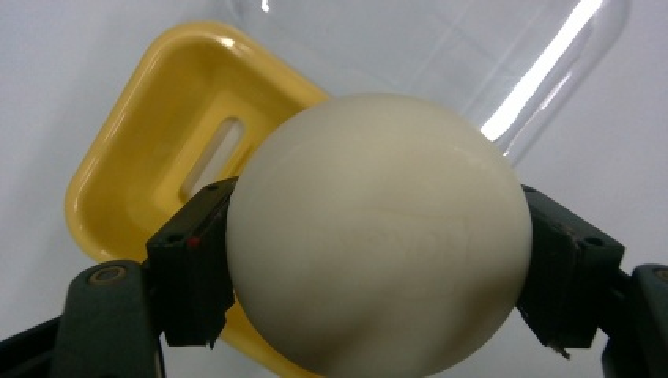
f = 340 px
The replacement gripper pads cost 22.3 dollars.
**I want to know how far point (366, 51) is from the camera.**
0.142 m

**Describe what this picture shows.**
A black gripper holds a smooth, rounded cream-white object above a yellow slotted dish and a clear plastic container on a pale surface.

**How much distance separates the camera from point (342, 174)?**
0.067 m

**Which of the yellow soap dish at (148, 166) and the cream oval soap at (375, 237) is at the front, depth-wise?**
the cream oval soap

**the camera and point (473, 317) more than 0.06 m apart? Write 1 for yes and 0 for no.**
1

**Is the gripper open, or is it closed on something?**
The gripper is closed on something.

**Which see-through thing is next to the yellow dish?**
a clear plastic container

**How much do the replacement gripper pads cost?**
They cost 22.3 dollars.

